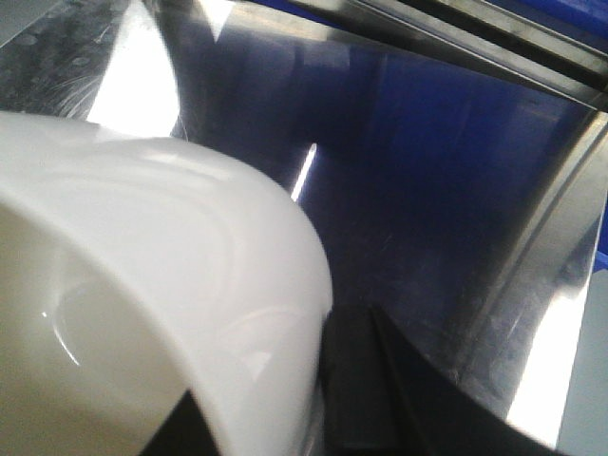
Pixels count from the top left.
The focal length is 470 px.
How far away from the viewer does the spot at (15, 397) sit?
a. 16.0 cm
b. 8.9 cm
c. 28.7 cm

a

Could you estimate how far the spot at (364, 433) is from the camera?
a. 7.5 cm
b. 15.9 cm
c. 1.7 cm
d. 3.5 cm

a

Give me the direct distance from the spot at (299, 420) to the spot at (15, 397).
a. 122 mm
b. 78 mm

a

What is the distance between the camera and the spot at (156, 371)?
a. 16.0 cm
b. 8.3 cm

a

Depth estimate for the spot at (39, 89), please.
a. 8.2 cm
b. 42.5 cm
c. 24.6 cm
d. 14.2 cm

b

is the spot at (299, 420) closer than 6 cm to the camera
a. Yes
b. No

b

